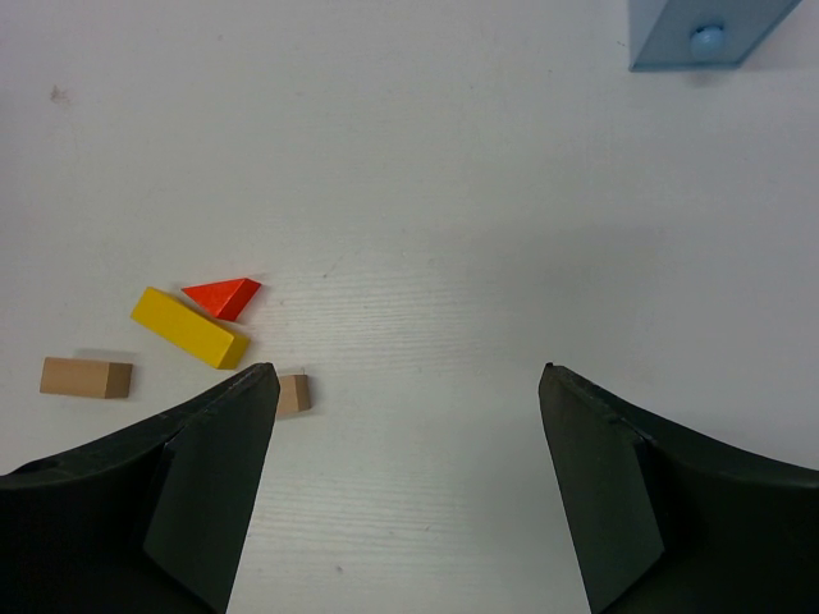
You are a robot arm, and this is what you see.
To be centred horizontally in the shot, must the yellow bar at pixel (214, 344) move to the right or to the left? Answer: right
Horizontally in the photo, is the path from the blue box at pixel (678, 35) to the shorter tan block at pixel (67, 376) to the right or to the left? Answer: left
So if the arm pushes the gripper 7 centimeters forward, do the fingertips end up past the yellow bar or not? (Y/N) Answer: N
